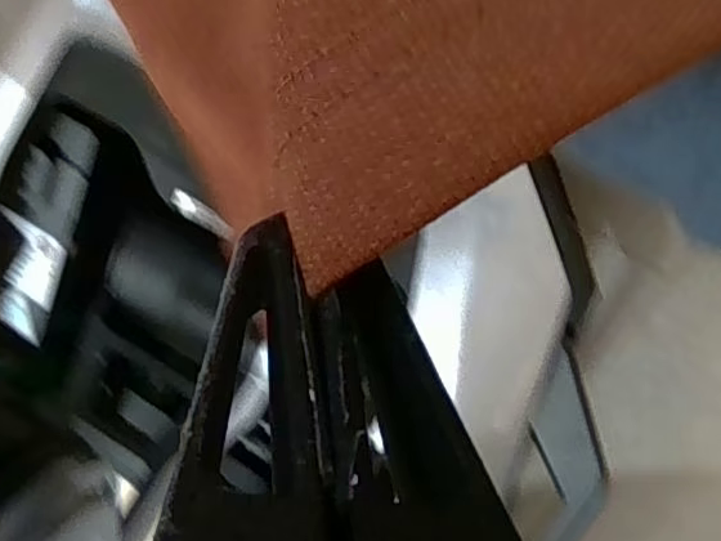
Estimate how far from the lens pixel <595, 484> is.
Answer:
Maybe 590 mm.
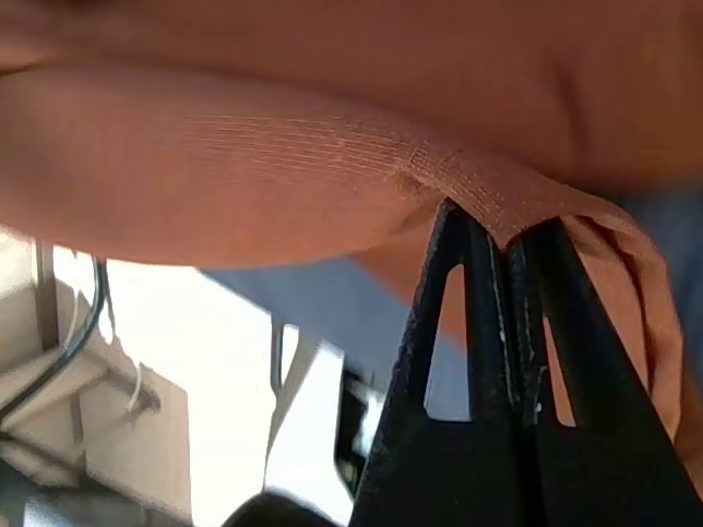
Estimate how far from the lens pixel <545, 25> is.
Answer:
Maybe 211 mm.
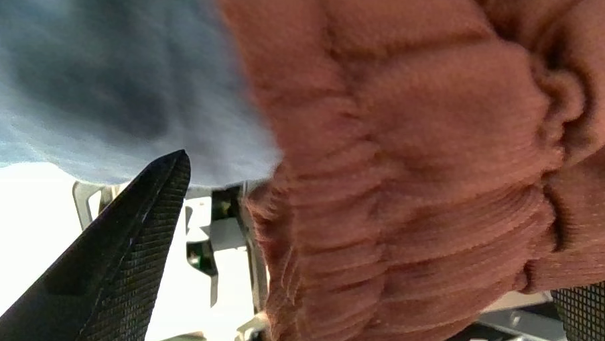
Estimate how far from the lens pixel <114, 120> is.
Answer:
Maybe 121 mm.
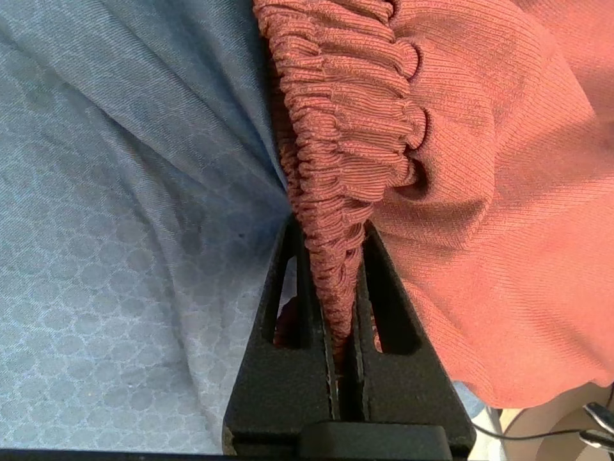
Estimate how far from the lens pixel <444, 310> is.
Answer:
Maybe 165 mm.
